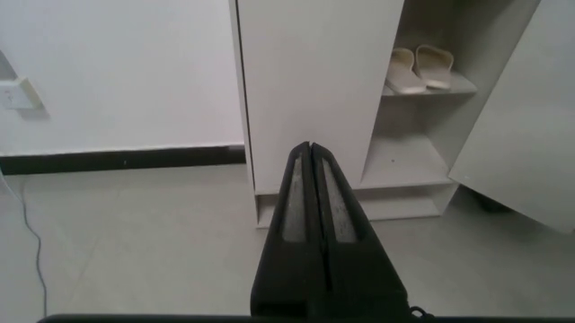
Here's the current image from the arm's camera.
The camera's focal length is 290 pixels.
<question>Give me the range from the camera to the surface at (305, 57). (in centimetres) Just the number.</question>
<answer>53.9</answer>
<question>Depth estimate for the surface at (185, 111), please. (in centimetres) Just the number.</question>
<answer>93.4</answer>
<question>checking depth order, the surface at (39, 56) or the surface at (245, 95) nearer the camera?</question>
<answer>surface at (245, 95)</answer>
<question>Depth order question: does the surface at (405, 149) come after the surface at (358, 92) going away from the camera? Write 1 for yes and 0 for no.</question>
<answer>1</answer>
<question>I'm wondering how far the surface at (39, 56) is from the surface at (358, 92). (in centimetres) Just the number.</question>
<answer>85.5</answer>
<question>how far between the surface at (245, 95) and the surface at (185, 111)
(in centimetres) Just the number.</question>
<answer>44.2</answer>
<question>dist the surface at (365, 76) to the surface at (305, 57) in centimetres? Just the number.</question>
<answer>13.0</answer>
